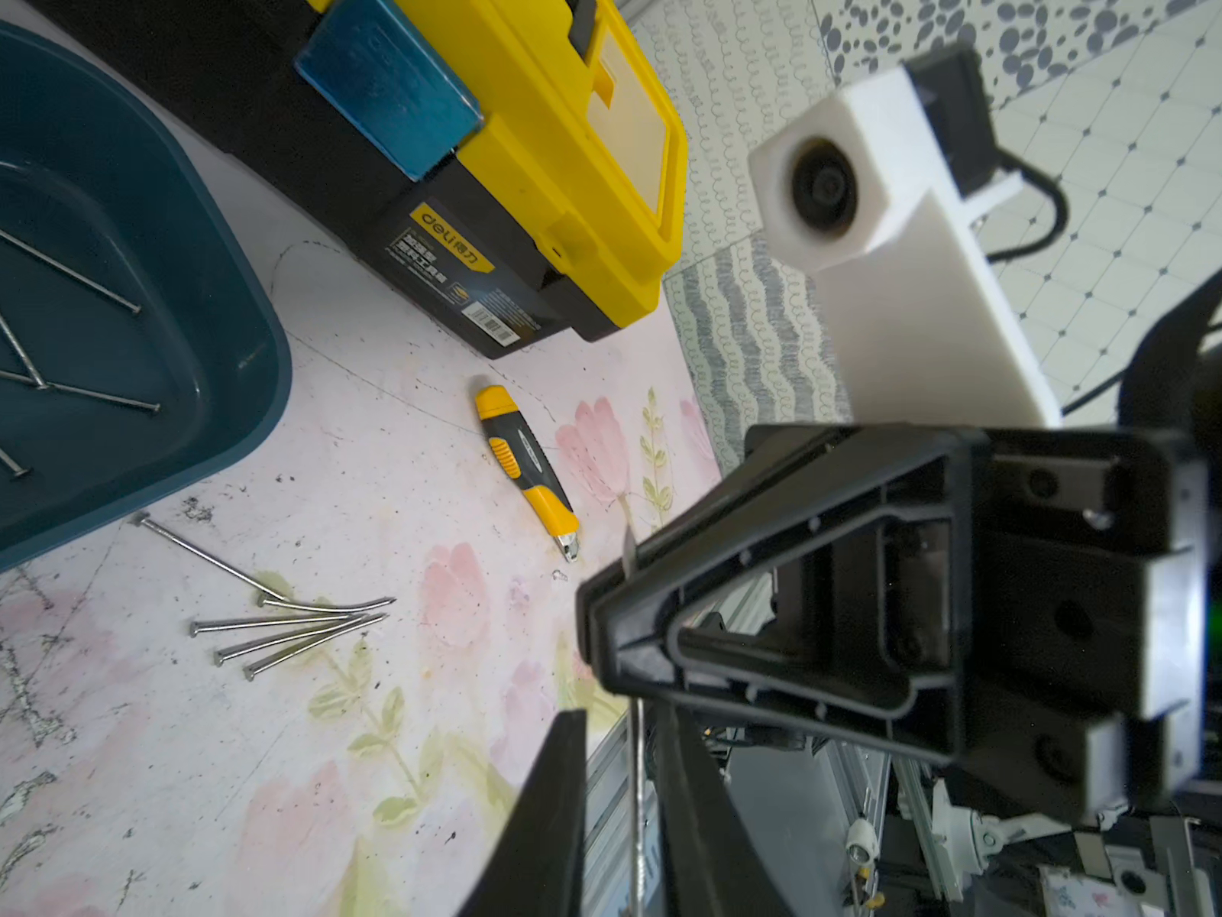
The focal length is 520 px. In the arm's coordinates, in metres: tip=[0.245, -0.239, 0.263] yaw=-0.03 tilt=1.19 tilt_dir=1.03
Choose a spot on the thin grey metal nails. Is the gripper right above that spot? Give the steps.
Thin grey metal nails: at (279, 621)
Going straight down, the gripper lands at: (208, 732)
Offset right in the picture ≈ 0.016 m
Offset up in the picture ≈ 0.047 m
Picture right, in the arm's axes = (cos(yaw), sin(yaw)) = (cos(-0.03), sin(-0.03)) = (1.000, -0.030)
Picture up, in the arm's axes = (-sin(yaw), cos(yaw)) = (0.030, 1.000)
Move = offset right × picture right + offset up × picture up = 0.016 × (1.000, -0.030) + 0.047 × (0.030, 1.000) = (0.017, 0.047) m
New position = tip + move = (0.245, -0.239) + (0.017, 0.047) = (0.262, -0.192) m
Length of the move = √(0.017² + 0.047²) = 0.050 m
Lined up (within 0.02 m)? 0.050 ≥ 0.02, so no
